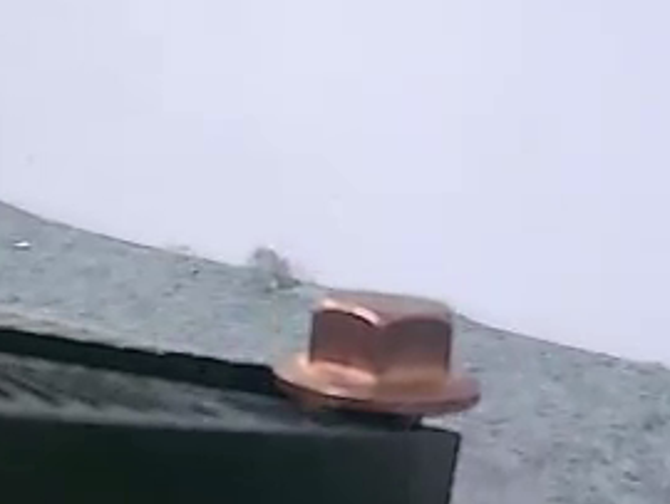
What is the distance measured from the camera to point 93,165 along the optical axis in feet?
2.12

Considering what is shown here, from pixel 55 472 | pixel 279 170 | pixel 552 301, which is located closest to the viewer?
pixel 55 472

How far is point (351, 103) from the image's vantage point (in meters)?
0.54

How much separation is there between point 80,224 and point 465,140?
259 mm

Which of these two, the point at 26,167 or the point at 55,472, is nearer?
the point at 55,472

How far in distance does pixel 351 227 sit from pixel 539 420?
0.17 meters

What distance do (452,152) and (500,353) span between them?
9.6 cm

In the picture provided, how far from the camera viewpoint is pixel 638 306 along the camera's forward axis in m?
0.47

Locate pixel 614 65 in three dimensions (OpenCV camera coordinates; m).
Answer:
(0.114, -0.076, 0.458)

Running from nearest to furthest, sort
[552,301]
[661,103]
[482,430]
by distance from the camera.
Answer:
1. [482,430]
2. [661,103]
3. [552,301]

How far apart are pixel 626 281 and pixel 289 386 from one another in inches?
15.26

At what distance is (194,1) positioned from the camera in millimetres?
580

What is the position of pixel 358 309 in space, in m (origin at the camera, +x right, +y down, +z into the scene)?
(0.002, 0.005, 0.105)

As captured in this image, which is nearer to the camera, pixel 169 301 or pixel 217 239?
pixel 169 301

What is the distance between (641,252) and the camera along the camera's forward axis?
0.47 m

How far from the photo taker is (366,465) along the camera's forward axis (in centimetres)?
9.9

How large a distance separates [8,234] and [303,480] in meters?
0.58

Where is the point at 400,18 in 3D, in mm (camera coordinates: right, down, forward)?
(30, -104, 513)

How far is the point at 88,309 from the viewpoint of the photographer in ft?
1.71

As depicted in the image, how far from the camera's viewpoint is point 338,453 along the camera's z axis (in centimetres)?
9.6

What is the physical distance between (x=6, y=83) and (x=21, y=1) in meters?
0.05

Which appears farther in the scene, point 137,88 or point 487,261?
point 137,88

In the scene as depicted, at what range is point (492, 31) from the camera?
1.599 ft
